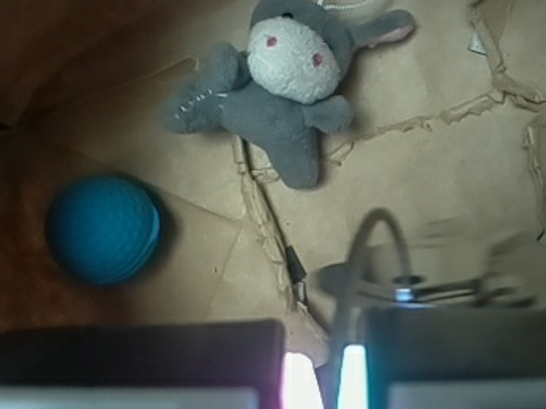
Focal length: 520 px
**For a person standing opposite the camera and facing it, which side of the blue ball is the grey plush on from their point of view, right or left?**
Left

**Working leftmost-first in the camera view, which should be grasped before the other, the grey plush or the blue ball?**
The blue ball

